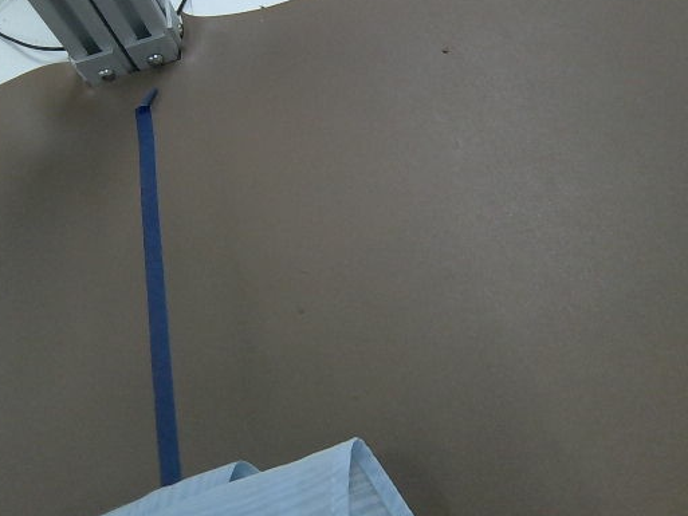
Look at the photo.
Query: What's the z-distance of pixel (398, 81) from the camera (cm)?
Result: 35.9 cm
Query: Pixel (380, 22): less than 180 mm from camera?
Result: No
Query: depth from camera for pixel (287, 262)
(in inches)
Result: 12.6 in
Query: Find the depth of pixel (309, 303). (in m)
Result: 0.309 m
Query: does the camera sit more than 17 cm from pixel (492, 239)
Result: Yes
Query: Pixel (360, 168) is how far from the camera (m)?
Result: 0.338 m
